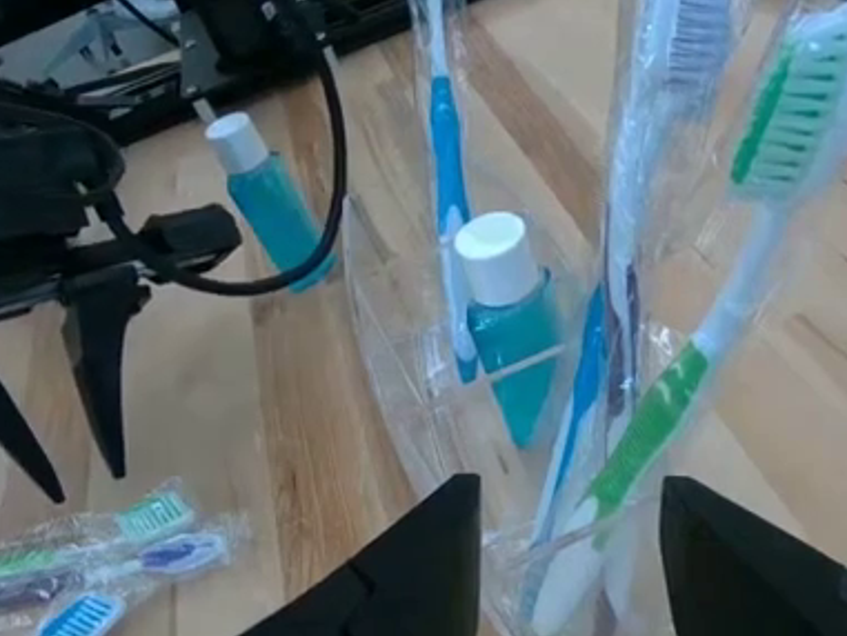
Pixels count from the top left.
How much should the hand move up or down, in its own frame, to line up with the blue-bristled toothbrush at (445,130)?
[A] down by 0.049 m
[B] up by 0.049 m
[B]
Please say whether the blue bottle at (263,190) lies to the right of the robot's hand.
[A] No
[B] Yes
[A]
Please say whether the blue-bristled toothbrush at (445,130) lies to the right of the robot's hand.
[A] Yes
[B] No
[B]
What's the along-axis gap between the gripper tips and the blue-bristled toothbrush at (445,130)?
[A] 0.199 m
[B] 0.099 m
[A]
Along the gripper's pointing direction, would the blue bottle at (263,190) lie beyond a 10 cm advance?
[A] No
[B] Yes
[B]
